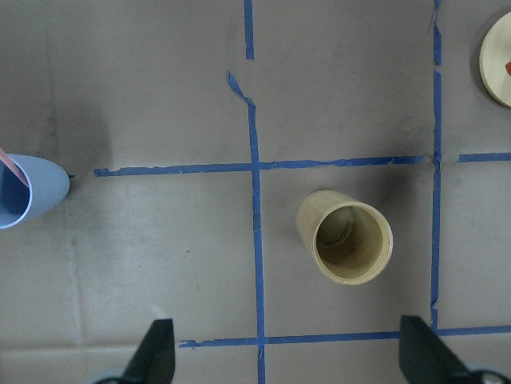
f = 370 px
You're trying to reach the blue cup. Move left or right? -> left
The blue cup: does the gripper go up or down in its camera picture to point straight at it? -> up
